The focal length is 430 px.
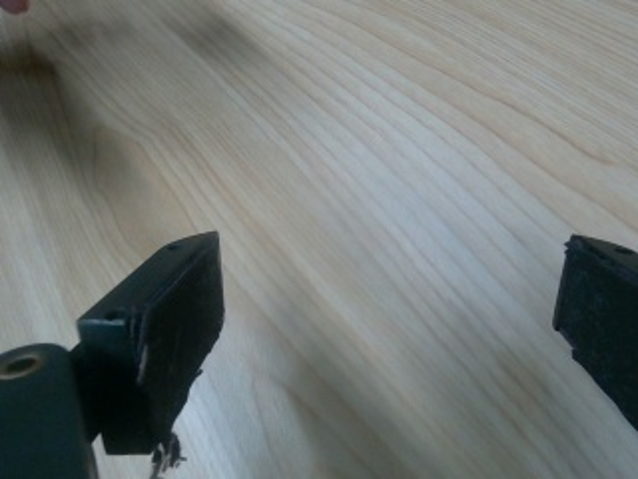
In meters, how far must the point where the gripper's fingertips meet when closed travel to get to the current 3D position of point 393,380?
0.033

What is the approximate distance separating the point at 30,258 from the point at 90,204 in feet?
0.088

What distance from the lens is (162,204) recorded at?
16.1 centimetres

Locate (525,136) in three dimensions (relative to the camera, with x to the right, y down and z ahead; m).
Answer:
(0.074, -0.037, 0.150)

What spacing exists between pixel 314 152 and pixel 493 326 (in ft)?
0.286

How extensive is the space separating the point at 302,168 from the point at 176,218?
48 mm

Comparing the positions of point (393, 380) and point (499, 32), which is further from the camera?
point (499, 32)

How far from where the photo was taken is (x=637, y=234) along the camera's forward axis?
0.410ft

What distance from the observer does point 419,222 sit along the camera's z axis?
140mm

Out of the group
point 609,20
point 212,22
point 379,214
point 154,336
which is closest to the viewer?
point 154,336

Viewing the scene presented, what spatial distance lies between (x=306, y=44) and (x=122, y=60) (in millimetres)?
87

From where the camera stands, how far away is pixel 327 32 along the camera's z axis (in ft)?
0.640

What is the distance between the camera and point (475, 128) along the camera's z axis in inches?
6.10

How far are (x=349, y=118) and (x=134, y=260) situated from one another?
9.3cm

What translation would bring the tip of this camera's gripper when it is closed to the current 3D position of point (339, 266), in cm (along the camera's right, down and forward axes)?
(-0.9, 0.2, 2.5)

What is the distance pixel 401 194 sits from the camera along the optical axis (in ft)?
0.481

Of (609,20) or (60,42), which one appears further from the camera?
(60,42)

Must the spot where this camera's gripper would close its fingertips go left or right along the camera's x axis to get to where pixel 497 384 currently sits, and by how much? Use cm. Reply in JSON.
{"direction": "right", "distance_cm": 3.2}

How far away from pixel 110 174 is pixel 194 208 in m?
0.041

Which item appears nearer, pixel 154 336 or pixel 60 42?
pixel 154 336

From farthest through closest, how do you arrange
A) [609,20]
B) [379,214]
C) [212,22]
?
[212,22] > [609,20] > [379,214]

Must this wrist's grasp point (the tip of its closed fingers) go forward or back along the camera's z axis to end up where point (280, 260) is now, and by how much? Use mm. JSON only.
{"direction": "forward", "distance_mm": 30}

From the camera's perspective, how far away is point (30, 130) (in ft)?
0.628

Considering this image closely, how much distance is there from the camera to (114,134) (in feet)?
0.601

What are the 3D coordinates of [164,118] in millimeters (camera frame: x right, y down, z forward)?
(-64, -50, 183)

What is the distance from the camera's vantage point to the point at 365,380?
0.390 feet

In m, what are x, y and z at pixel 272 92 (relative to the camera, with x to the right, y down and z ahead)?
(-0.019, -0.061, 0.181)
